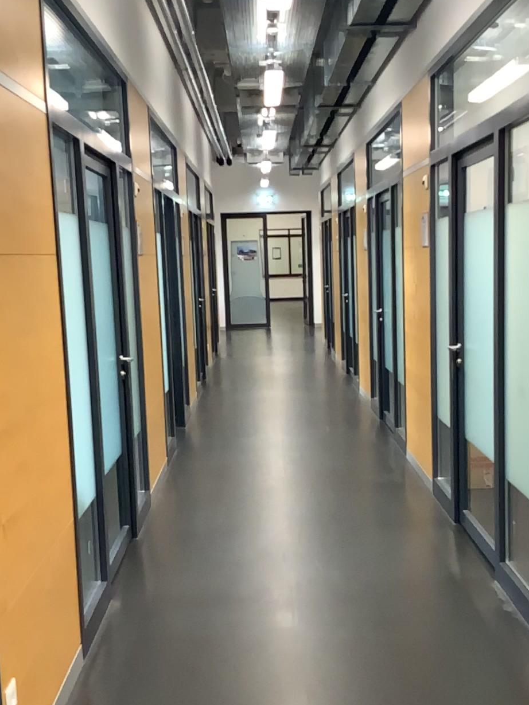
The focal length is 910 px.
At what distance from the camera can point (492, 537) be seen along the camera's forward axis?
460 centimetres

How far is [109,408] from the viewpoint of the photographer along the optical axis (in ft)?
14.2

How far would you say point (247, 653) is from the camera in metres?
3.55

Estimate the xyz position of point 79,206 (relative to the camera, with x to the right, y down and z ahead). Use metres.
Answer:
(-0.78, -0.62, 3.91)

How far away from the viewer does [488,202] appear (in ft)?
15.1

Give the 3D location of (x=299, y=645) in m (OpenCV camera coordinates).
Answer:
(0.14, 1.16, 3.61)

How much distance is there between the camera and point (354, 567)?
446 centimetres

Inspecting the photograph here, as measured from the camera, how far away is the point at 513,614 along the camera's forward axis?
3.77 meters

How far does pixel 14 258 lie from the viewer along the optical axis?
8.98 feet

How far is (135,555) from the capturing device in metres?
4.83

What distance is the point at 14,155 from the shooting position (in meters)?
2.77

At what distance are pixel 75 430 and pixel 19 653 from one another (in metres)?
0.99

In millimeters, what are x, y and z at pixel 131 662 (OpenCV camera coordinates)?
(-510, 1189, 3514)
